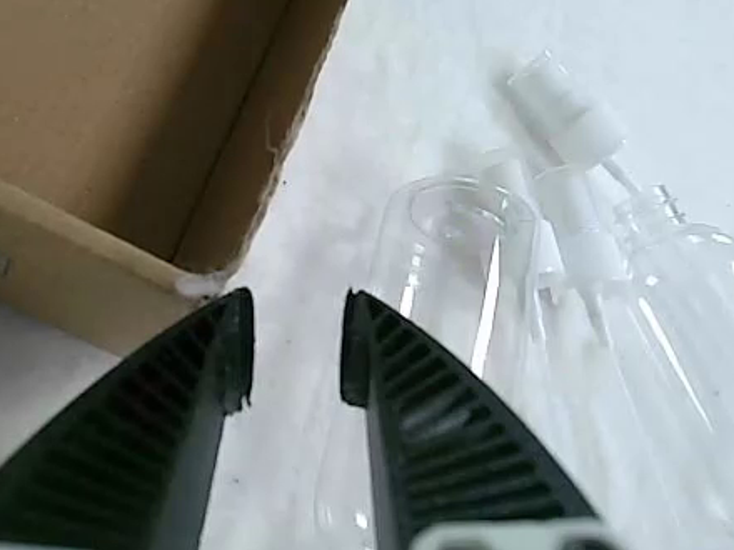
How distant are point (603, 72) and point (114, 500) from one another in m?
0.274

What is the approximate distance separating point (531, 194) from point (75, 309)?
164mm

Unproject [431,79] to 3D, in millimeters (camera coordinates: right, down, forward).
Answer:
(22, -67, 257)

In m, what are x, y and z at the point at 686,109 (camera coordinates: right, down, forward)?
(0.135, -0.071, 0.326)

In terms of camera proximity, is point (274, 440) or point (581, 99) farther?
point (581, 99)

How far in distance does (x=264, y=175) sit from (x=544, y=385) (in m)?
0.129

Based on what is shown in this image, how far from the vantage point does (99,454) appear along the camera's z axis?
9.4 centimetres

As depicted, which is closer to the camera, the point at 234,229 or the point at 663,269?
the point at 234,229

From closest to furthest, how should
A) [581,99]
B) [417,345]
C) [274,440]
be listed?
[417,345], [274,440], [581,99]

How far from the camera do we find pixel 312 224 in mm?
214

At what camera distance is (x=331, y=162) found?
22.5 centimetres

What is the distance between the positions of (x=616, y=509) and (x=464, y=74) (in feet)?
0.497

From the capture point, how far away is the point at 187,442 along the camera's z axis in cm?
10.0

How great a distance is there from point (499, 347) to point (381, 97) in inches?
3.48

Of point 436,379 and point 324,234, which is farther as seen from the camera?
point 324,234

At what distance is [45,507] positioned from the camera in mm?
85

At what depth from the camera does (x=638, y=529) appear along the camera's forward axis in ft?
0.805

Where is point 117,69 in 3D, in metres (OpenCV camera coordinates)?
(-0.069, -0.057, 0.203)

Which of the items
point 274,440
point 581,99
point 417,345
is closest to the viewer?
point 417,345

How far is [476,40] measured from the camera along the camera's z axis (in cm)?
27.6

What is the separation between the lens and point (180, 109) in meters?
0.209

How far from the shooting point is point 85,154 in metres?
0.190

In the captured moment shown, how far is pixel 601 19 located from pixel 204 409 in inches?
10.75
